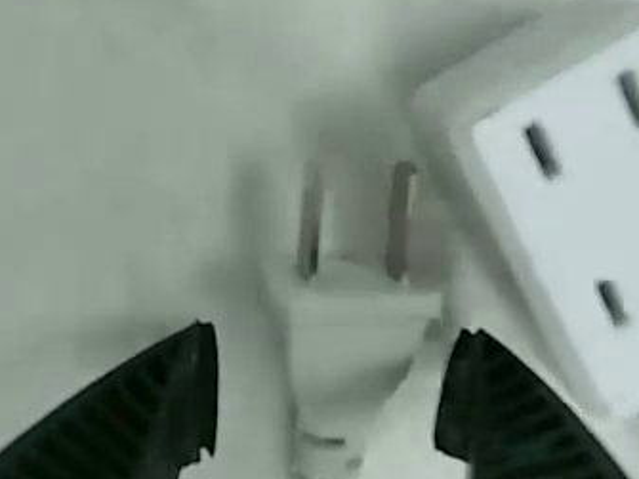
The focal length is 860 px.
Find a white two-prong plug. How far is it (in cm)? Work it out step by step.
Location: (357, 317)
Opposite edges: (284, 350), (426, 331)
Apparent span = √((426 - 284)² + (350 - 331)²) = 143 px
True span ≈ 2.0 cm
Distance from the camera = focal length × true span / apparent span = 860 × 2.0 / 143 = 12.0 cm
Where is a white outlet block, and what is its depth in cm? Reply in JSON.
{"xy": [569, 130], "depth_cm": 9.8}
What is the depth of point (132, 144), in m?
0.120
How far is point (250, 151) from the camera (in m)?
0.121
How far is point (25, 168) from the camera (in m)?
0.119
